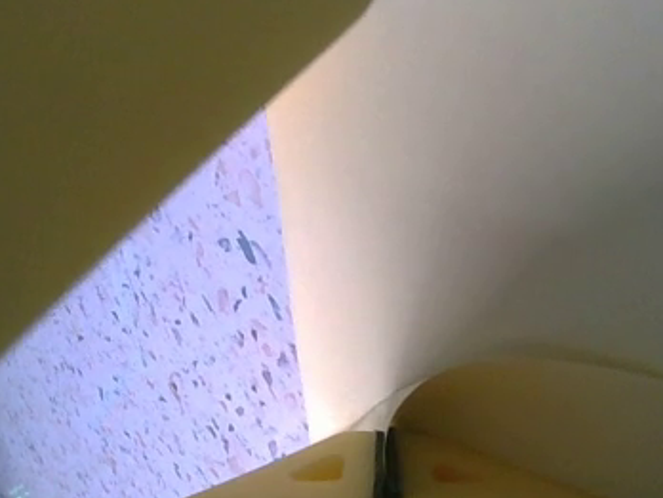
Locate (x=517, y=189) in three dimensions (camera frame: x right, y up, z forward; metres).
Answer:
(0.017, 0.005, 0.067)

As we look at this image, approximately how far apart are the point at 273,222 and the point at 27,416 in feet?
0.645

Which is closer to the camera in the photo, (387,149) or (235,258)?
(387,149)

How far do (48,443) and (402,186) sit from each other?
212 mm

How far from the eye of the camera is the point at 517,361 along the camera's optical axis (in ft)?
0.243

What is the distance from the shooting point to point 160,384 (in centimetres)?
15.4

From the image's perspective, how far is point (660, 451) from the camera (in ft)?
0.211

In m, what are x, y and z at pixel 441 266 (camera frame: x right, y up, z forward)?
(0.012, -0.002, 0.078)

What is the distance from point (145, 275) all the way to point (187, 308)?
0.015m

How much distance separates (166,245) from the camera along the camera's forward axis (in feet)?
0.424

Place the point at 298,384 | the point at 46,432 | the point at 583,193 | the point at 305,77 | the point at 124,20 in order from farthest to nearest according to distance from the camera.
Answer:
the point at 46,432, the point at 298,384, the point at 305,77, the point at 583,193, the point at 124,20

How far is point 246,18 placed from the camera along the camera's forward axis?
36mm

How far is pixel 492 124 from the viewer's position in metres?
0.066

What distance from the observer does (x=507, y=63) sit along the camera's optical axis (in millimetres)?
63

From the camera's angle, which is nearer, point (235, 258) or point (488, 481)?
point (488, 481)

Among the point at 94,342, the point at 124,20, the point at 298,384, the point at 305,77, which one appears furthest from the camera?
the point at 94,342

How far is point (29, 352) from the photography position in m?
0.231

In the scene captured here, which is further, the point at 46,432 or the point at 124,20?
the point at 46,432

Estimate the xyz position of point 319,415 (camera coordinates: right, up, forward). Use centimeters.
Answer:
(-0.2, -2.3, 10.9)

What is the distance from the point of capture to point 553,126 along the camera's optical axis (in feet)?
0.201

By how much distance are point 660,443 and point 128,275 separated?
109 mm

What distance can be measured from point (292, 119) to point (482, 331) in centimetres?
3.4

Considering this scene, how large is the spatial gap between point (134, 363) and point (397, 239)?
0.097 metres
